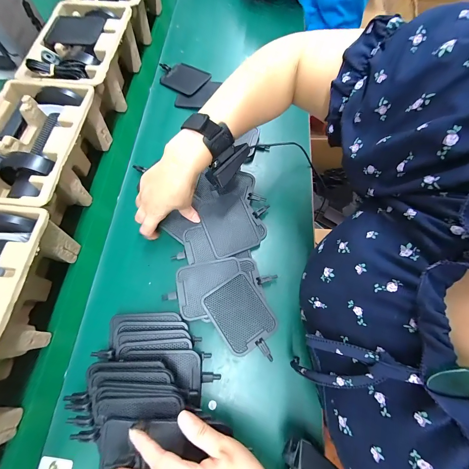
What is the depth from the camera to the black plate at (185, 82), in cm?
55.7
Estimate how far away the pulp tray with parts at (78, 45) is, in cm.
50.5
